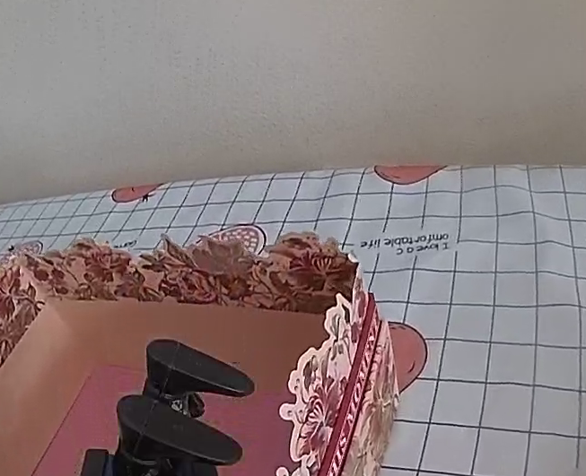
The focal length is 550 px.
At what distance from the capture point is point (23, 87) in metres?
0.610

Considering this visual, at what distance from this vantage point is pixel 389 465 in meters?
0.273

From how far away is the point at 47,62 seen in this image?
577 mm

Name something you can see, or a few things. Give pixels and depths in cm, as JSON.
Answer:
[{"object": "hair clip", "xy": [164, 451], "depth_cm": 9.5}]

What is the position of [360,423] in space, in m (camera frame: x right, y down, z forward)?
(0.030, 0.075, 0.221)

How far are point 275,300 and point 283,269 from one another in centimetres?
2.4

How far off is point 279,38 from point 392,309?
275 millimetres

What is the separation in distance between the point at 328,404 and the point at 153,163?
0.505m

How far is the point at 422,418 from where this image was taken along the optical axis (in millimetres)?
291

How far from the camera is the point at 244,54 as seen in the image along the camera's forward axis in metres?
0.513

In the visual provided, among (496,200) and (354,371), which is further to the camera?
(496,200)

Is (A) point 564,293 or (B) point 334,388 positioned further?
(A) point 564,293

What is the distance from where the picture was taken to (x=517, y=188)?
407 millimetres

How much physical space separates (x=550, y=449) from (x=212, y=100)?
17.73 inches

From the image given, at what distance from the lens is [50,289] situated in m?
0.331

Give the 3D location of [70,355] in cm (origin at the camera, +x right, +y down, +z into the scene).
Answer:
(-15.5, 8.2, 35.9)

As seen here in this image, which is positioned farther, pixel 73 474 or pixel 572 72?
pixel 572 72

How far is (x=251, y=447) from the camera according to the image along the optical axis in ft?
0.969
